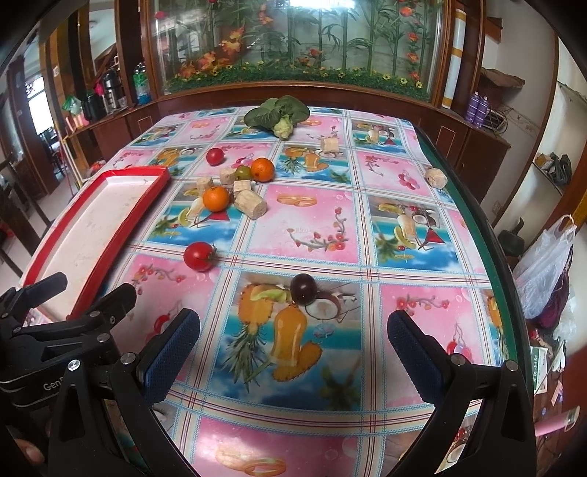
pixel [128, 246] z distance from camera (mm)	242
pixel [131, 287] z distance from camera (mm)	121
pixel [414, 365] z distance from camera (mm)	72
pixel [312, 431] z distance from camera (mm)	124
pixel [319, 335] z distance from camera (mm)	181
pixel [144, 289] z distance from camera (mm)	203
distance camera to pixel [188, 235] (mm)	254
